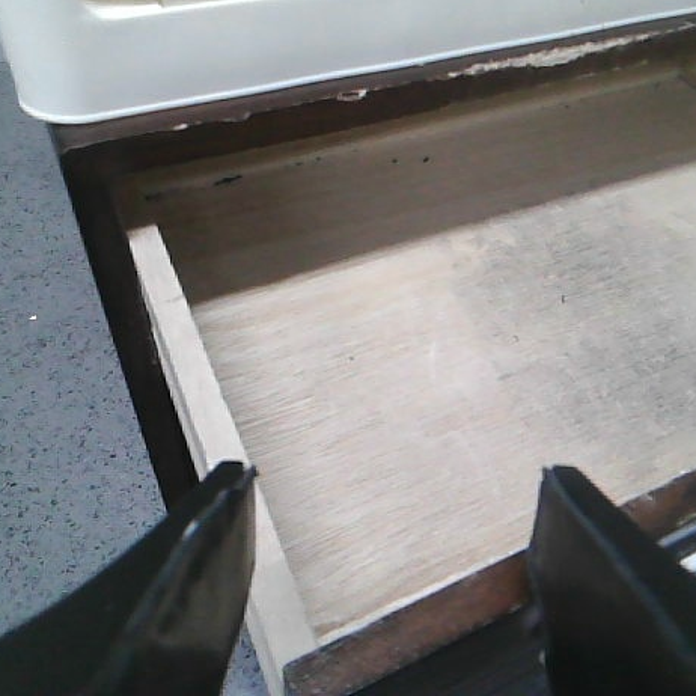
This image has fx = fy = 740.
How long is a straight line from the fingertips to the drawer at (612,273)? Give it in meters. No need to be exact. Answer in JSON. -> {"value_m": 0.21}
